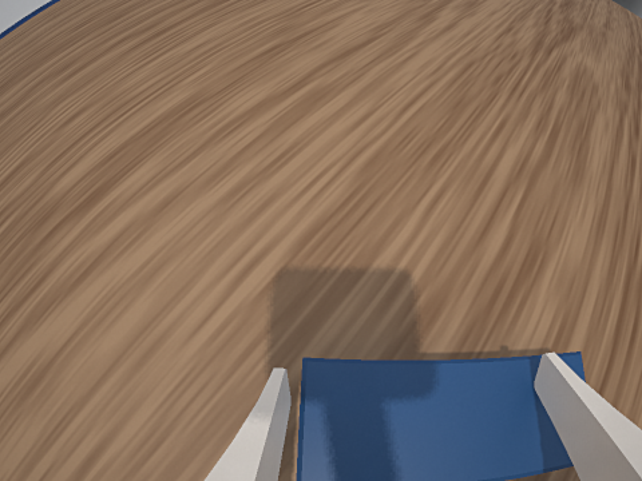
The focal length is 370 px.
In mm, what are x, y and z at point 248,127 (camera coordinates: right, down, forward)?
(-38, -58, 184)

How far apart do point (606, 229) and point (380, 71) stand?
6.35 inches

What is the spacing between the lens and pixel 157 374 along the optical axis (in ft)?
0.392

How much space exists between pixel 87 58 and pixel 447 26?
0.977 feet

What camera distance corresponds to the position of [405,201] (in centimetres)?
15.9

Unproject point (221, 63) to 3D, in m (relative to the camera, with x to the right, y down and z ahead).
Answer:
(-0.067, -0.116, 0.218)

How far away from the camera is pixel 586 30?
0.291 m

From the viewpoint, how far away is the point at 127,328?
12.8 cm

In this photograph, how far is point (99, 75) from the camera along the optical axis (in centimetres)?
22.2

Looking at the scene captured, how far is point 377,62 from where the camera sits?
217mm

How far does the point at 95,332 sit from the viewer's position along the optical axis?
0.127 meters

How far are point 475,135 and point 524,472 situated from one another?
0.163 m

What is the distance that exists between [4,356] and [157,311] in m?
0.084

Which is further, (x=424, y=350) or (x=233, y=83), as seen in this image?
(x=233, y=83)

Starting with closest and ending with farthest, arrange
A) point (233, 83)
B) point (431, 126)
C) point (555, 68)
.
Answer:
1. point (431, 126)
2. point (233, 83)
3. point (555, 68)

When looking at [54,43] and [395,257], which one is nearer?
[395,257]

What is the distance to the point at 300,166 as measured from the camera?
0.555ft
